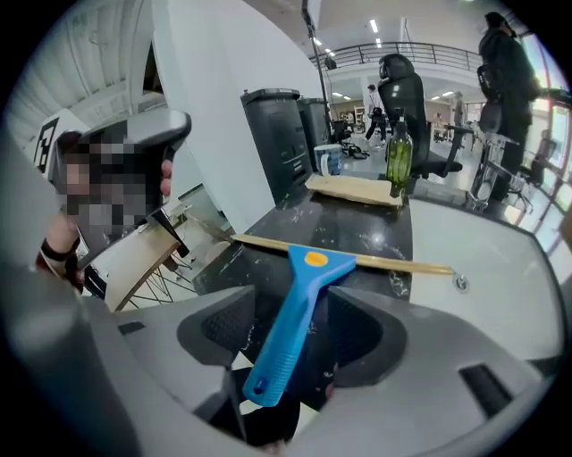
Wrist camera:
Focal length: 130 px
Out of the green bottle @ (399,153) and the spot at pixel (197,244), closest to the camera is the green bottle @ (399,153).
Between the spot at pixel (225,126) and the spot at pixel (259,210), the one that lies farther from the camera is the spot at pixel (259,210).
Of the two, the spot at pixel (286,195) and the spot at pixel (275,164), the farther is the spot at pixel (286,195).
The distance from the camera to the spot at pixel (187,291) is 1.126 meters.
